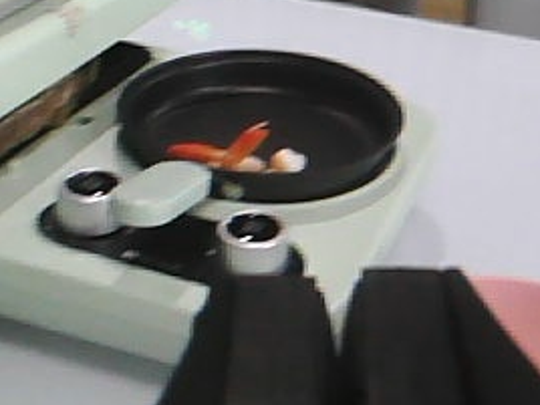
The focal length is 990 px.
Pixel column 3, row 172 has a depth from the camera of 52.3 centimeters.
From the viewpoint of this photo, pixel column 299, row 321 is 10.2 centimeters away.
In this image, the depth of pixel column 430, row 305 is roughly 10.4 centimeters.
In camera coordinates, pixel column 403, row 383 has a depth of 9.3 centimeters.
The camera sees pixel column 266, row 7 at a depth of 93.1 centimeters.
From the viewpoint of this photo, pixel column 53, row 363 is 48.8 centimeters away.
Relative to the camera, pixel column 121, row 123 sits at a depth of 54.2 centimeters.
